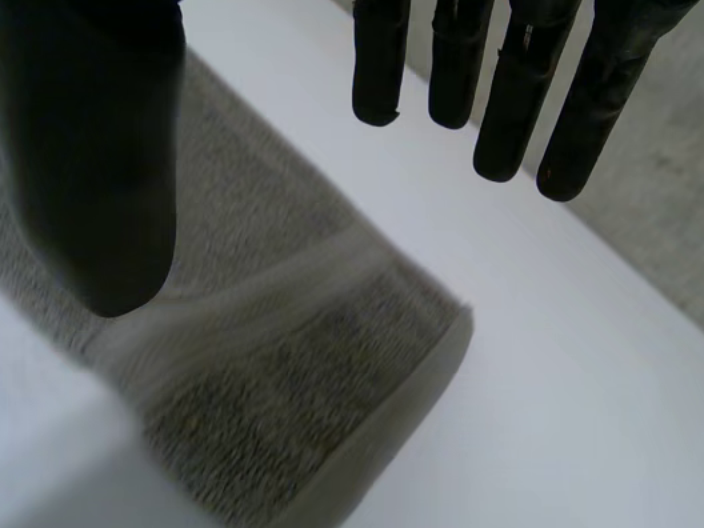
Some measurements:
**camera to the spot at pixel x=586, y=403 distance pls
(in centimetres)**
35

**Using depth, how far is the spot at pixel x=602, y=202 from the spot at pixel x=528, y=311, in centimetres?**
28

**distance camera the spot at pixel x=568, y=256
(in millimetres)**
516

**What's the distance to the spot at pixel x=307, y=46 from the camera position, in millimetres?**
551

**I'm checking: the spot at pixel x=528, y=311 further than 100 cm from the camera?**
no

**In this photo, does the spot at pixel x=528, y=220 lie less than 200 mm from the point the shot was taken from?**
no

